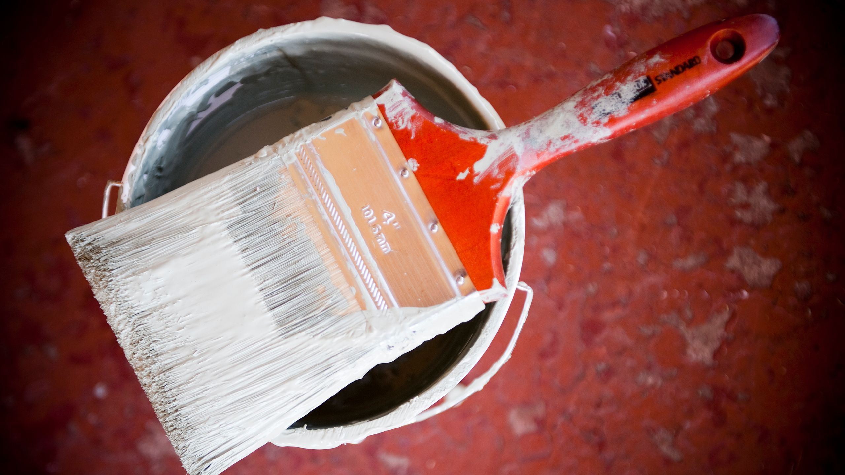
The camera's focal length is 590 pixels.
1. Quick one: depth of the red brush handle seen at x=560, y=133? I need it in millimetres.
248 millimetres
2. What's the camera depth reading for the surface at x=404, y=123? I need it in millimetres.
262 millimetres
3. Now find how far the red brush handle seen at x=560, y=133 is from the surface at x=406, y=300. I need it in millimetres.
97 millimetres
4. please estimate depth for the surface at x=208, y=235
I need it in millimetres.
255 millimetres
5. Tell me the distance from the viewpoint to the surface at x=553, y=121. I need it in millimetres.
248 millimetres
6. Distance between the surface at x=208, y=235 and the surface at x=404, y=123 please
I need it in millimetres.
98 millimetres
